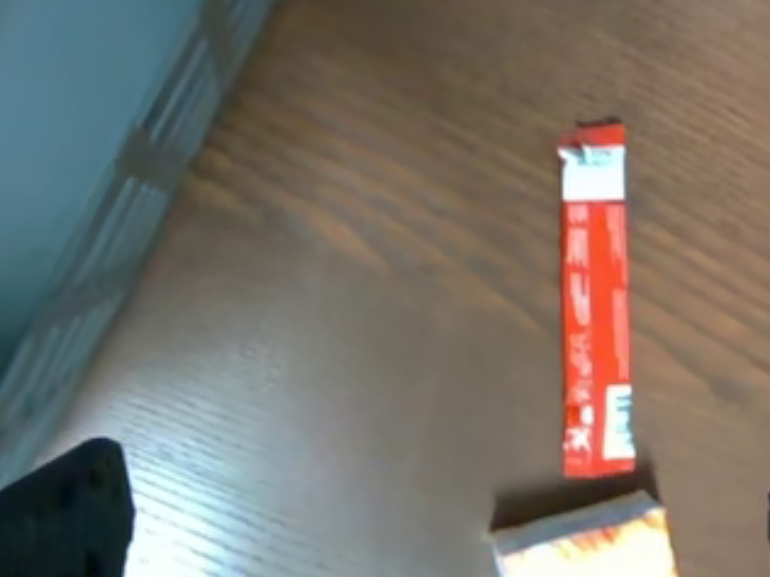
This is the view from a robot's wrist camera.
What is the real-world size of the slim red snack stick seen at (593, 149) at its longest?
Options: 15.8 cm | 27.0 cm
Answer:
15.8 cm
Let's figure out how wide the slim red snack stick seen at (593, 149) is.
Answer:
2.8 cm
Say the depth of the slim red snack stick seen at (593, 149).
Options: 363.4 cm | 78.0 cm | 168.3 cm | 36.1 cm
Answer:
36.1 cm
